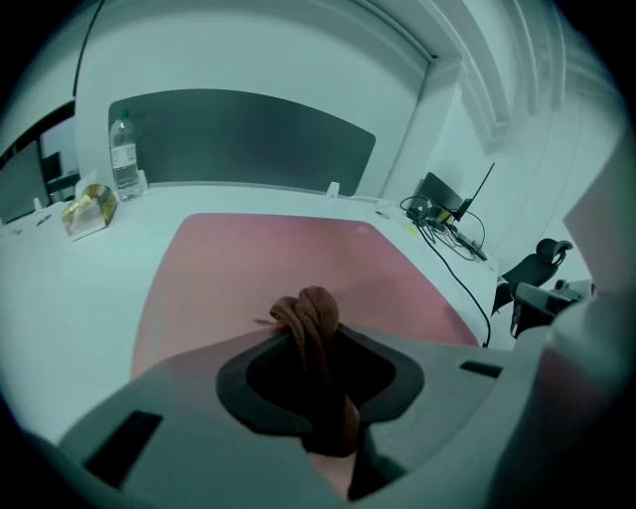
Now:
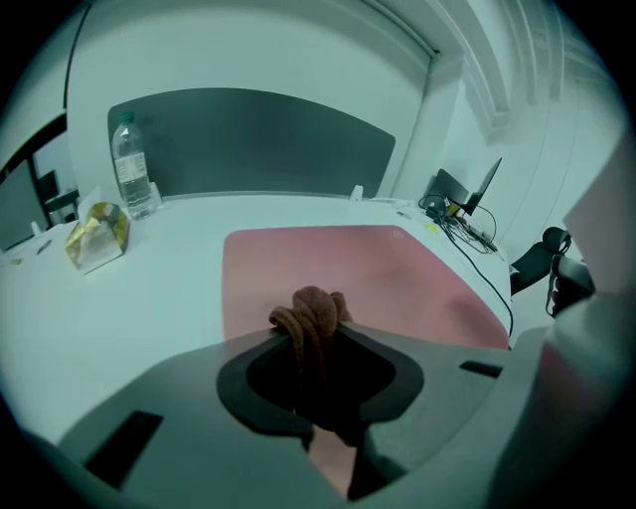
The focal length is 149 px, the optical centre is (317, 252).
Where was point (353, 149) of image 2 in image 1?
[329, 146]
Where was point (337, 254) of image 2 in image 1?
[285, 239]
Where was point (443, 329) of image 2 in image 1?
[383, 325]
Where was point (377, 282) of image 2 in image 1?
[315, 268]
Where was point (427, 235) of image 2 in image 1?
[403, 235]
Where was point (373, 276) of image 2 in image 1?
[313, 262]
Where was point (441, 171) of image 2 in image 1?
[430, 174]
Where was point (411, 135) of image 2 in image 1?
[404, 138]
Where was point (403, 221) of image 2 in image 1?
[380, 220]
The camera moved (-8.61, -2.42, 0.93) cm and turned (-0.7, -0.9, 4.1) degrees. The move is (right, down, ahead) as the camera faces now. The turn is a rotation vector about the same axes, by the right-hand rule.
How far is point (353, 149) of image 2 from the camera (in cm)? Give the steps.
Match in image 1: (329, 146)
Lens distortion: too large to triangulate
Depth by eye: about 38.5 cm
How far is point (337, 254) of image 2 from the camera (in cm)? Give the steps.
Match in image 1: (285, 239)
Lens distortion: small
Without the rotation = (285, 239) rotated by (0.7, 0.9, -4.1) degrees = (286, 239)
Shift in x = 286 - 337 = -51 px
Pixels from centre = 286 - 317 = -31 px
Depth = (focal length * move right - pixels from centre * move ahead) / shift = (149 * (-8.61) - (-31) * 0.93) / (-51) = (-1282.89 - (-28.83)) / (-51) = -1254.06 / (-51) = 24.6 cm
